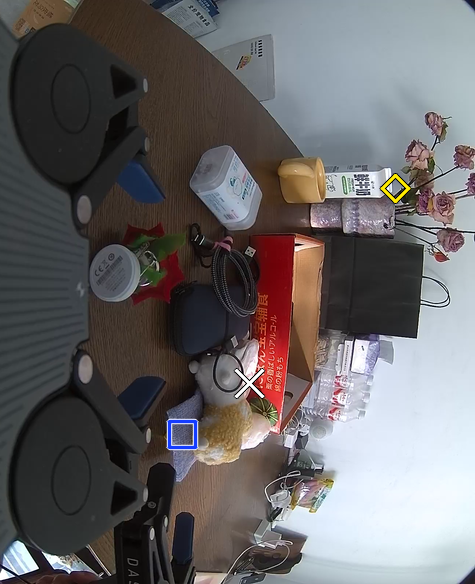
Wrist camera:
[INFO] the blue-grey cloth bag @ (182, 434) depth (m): 0.250
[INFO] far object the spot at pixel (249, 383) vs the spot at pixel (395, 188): spot at pixel (395, 188)
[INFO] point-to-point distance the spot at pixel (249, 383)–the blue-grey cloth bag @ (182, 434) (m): 0.174
